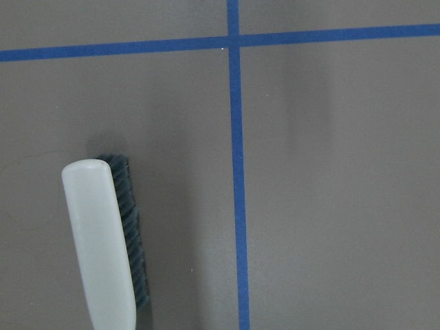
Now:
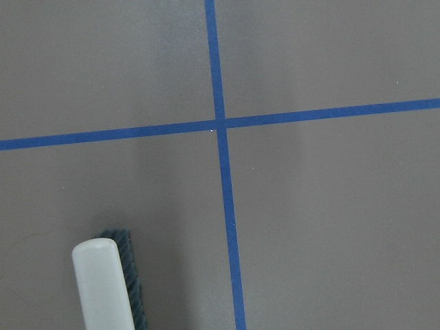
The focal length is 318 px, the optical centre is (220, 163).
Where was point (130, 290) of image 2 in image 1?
[125, 218]
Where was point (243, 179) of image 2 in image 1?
[255, 107]
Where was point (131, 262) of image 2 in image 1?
[129, 190]
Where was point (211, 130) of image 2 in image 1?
[222, 48]
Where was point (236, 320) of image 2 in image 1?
[238, 258]
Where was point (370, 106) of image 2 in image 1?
[413, 27]
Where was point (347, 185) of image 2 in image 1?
[375, 121]
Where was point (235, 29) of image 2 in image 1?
out of view
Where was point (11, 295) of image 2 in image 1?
[6, 216]
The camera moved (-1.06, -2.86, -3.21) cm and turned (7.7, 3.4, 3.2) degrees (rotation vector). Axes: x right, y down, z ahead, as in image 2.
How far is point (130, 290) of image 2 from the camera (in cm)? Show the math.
In image 1: (125, 218)
Lens distortion: small
With the camera's turn undone = (125, 218) rotated by (-7.7, -3.4, -3.2) degrees = (105, 271)
Disparity in x = 105 - 130 = -25 px
Pixels from centre = 105 - 220 = -115 px
Depth = (focal length · move right - pixels from centre · move ahead) / disparity = (318 · (-1.06) - (-115) · (-3.21)) / (-25) = (-337.08 - 369.15) / (-25) = -706.23 / (-25) = 28.2 cm
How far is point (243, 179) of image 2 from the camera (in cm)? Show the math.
In image 1: (255, 107)
Lens distortion: small
With the camera's turn undone = (255, 107) rotated by (-7.7, -3.4, -3.2) degrees = (234, 149)
Disparity in y = 149 - 179 = -30 px
Pixels from centre = 149 - 163 = -14 px
Depth = (focal length · move down - pixels from centre · move ahead) / disparity = (318 · (-2.86) - (-14) · (-3.21)) / (-30) = (-909.48 - 44.94) / (-30) = -954.42 / (-30) = 31.8 cm
